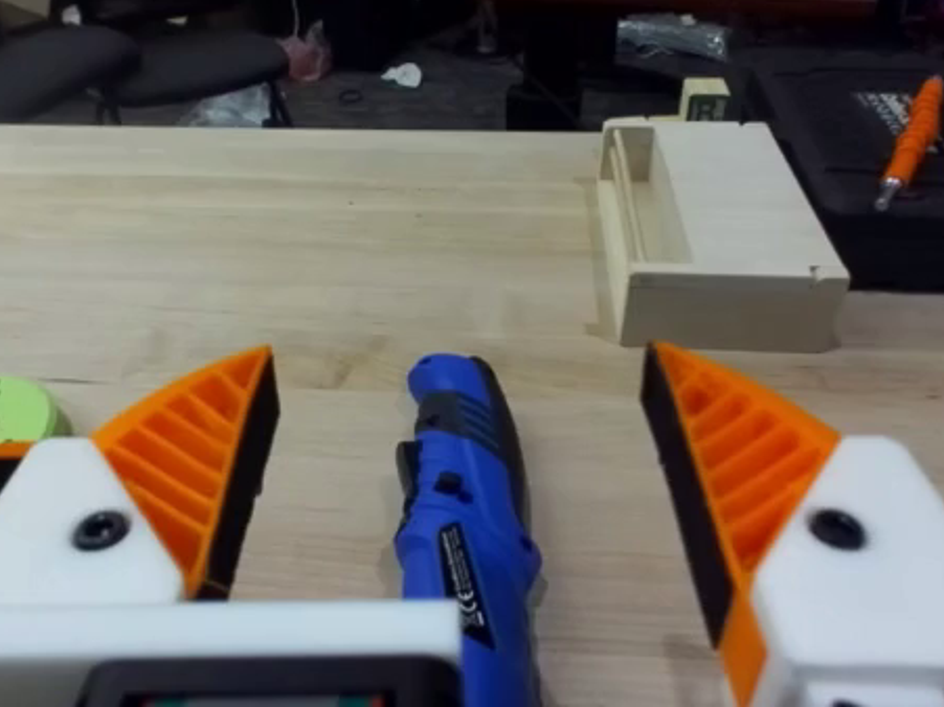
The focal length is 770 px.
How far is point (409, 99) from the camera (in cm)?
293.3
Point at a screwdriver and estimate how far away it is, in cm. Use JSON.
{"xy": [465, 503], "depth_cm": 29.9}
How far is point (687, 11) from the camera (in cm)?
132.2
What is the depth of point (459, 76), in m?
3.115
